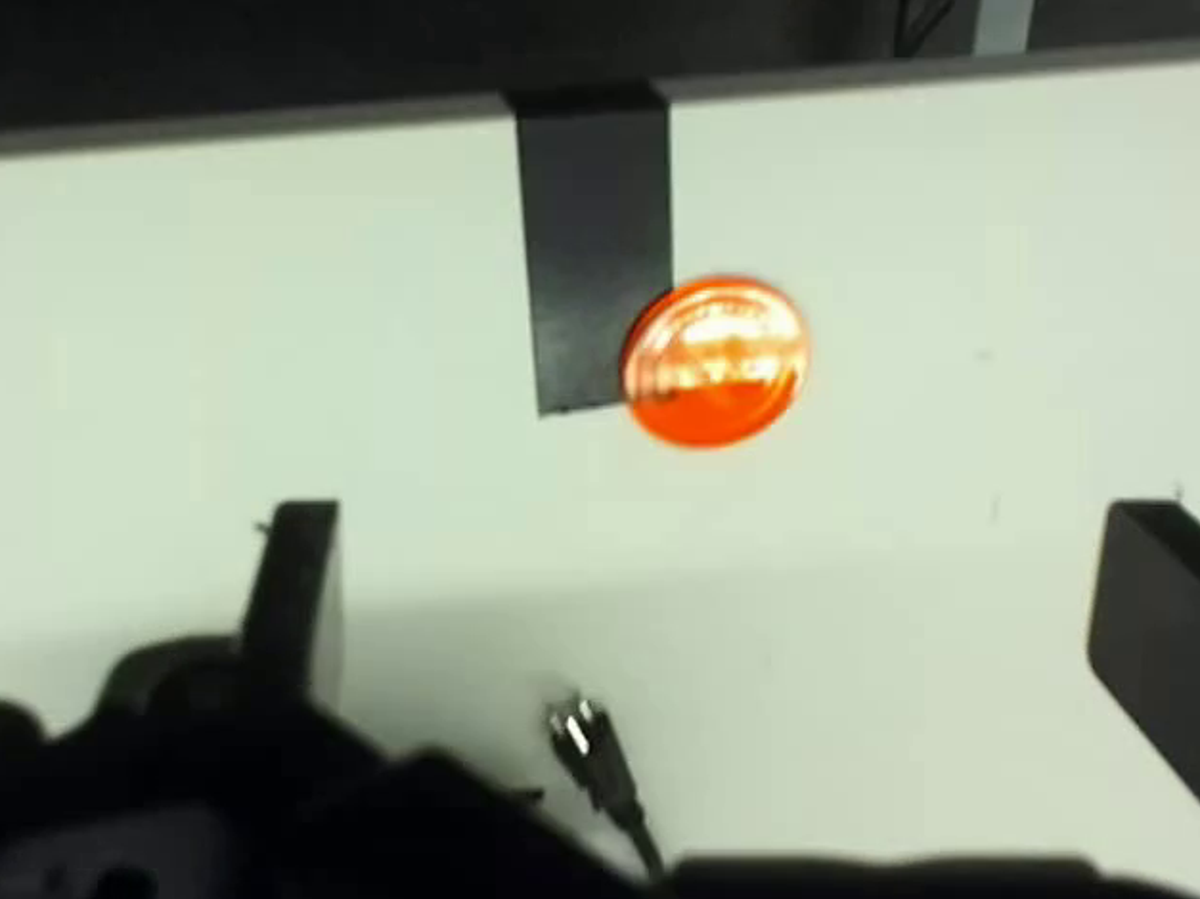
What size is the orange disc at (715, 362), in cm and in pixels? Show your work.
Physical size ≈ 6.7 cm
Endpoints: (622, 362), (806, 362)
Size in the image = 806 − 622 = 184 px
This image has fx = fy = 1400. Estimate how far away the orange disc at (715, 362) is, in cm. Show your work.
Distance = focal length × physical size / size in the image = 1400 × 6.7 / 184 = 51.0 cm
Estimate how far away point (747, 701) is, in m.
0.57
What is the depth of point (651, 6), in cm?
123.9
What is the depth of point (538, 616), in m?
0.54
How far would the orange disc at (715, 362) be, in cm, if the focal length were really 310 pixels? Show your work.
Distance = focal length × physical size / size in the image = 310 × 6.7 / 184 = 11.3 cm
